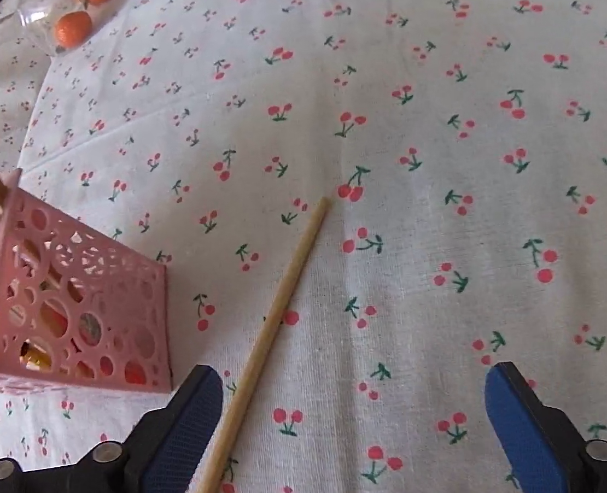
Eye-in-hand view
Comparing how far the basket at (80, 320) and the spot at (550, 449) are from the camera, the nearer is the spot at (550, 449).
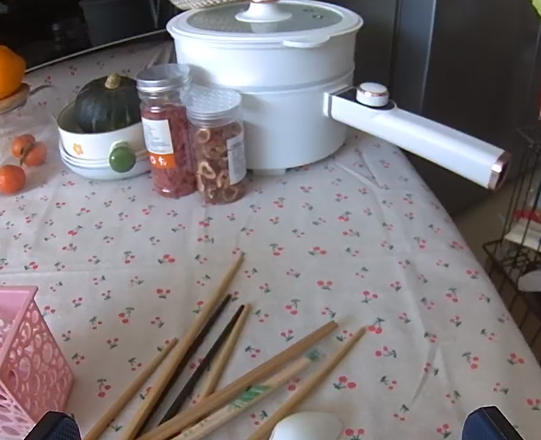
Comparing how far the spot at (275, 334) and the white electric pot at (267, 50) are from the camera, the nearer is the spot at (275, 334).
